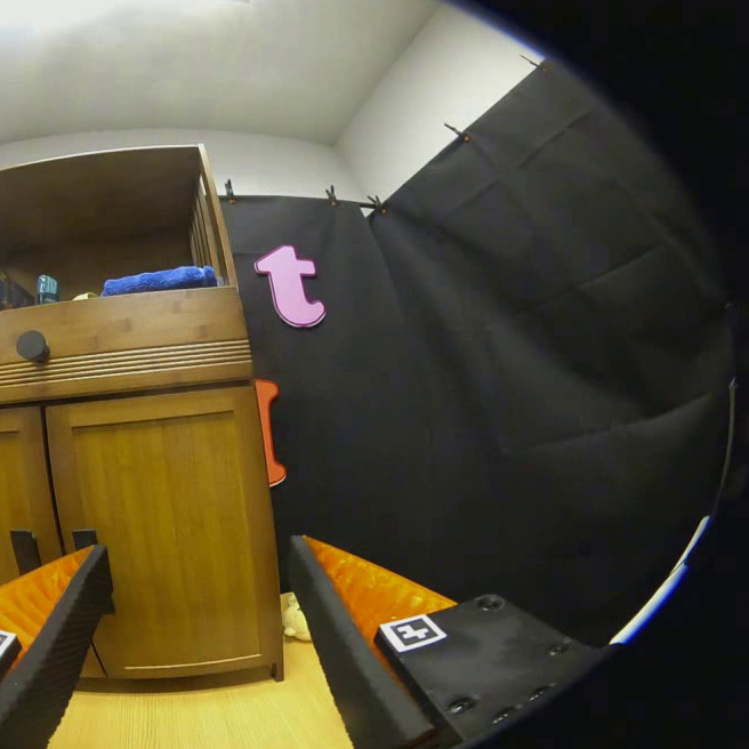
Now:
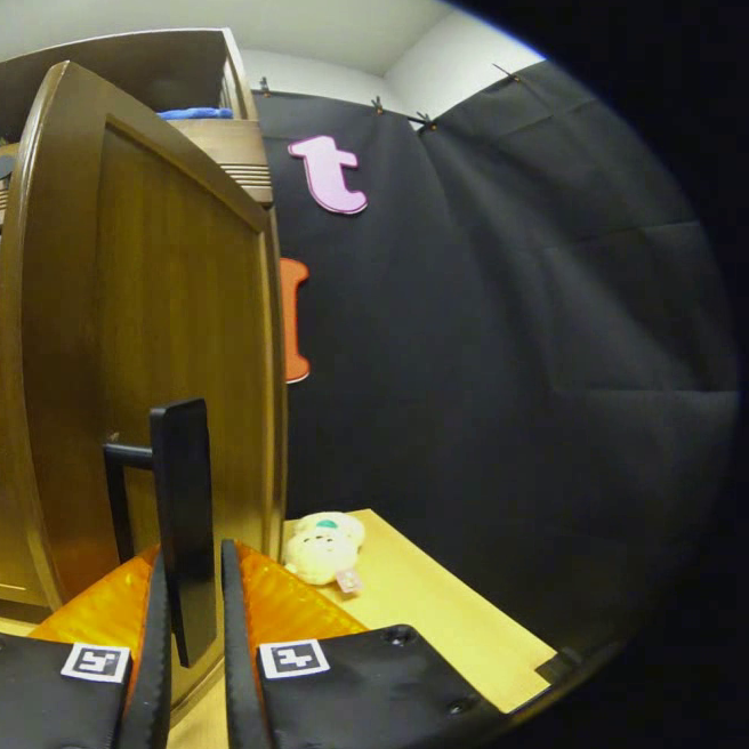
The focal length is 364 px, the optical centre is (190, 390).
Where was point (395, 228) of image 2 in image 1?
[352, 331]
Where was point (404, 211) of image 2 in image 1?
[359, 312]
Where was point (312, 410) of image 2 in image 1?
[291, 508]
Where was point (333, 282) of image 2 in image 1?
[300, 394]
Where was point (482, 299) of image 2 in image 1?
[434, 383]
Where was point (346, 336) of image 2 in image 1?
[314, 438]
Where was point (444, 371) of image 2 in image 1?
[405, 453]
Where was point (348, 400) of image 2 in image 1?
[322, 491]
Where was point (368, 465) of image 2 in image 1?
[346, 542]
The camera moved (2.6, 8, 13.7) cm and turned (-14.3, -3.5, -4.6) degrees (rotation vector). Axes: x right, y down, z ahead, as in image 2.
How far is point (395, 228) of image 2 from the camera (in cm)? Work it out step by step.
Match in image 1: (352, 331)
Lens distortion: too large to triangulate
Estimated depth ≈ 69.7 cm
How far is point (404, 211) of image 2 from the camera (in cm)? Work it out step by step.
Match in image 1: (359, 312)
Lens distortion: too large to triangulate
Estimated depth ≈ 68.8 cm
